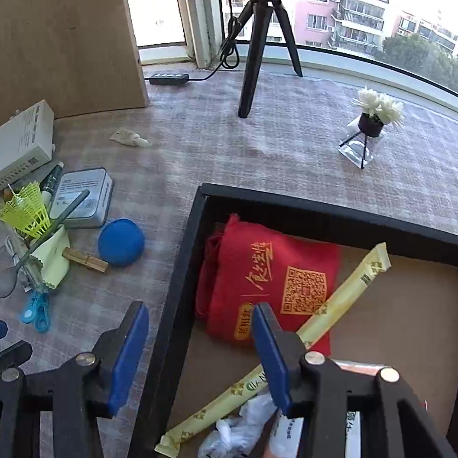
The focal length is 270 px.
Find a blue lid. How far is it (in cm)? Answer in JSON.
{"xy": [120, 241], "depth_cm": 26.0}
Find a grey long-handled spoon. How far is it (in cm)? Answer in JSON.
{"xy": [4, 279], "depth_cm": 24.1}
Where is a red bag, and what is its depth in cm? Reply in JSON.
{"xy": [252, 263], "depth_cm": 20.1}
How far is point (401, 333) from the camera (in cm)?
19.6
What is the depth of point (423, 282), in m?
0.210
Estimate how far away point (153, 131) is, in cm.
33.5
